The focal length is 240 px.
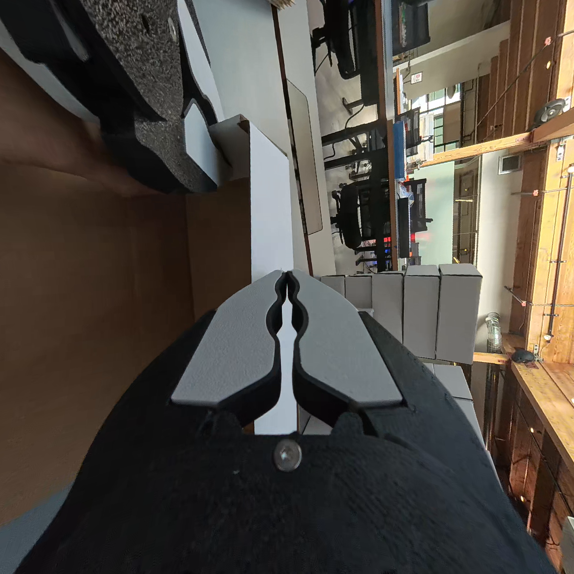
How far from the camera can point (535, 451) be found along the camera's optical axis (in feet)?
16.032

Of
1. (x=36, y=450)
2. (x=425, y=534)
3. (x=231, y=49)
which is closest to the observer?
(x=425, y=534)

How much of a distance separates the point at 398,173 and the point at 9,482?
172.2 cm

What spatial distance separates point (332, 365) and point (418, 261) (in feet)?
18.072

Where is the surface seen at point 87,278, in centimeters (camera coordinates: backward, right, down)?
(-14.8, -12.3, -0.5)

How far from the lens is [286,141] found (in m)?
0.391

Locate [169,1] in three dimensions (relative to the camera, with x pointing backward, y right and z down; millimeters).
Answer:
(-77, -38, -92)

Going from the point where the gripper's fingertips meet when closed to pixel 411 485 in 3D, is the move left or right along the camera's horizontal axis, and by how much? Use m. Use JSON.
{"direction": "right", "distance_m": 0.023}

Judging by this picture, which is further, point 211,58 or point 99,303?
point 211,58

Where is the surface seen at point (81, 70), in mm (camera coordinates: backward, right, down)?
(-58, -50, -53)

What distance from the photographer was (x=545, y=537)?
179.56 inches

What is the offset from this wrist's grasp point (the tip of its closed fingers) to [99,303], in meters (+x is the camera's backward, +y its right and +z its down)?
(-0.008, -0.120, 0.018)

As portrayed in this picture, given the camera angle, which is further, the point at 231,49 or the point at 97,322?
the point at 231,49

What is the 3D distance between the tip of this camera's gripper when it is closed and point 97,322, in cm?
12.4

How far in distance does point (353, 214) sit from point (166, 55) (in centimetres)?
204.5

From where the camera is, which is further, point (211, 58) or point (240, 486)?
point (211, 58)

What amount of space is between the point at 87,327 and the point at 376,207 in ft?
5.822

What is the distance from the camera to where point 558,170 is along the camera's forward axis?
4.550 metres

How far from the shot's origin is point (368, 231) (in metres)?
2.238

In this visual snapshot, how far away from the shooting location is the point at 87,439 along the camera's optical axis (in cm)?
14.7

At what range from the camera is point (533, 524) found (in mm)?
4812

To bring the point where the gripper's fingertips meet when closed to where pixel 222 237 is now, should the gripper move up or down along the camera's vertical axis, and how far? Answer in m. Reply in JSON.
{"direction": "up", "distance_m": 0.032}

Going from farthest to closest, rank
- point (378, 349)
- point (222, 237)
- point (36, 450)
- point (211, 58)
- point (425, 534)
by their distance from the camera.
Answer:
point (211, 58) → point (222, 237) → point (36, 450) → point (378, 349) → point (425, 534)

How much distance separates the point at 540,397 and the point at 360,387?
272.66 inches

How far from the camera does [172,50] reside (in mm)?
78

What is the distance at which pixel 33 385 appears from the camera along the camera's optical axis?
0.126 m

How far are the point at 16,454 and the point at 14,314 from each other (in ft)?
0.231
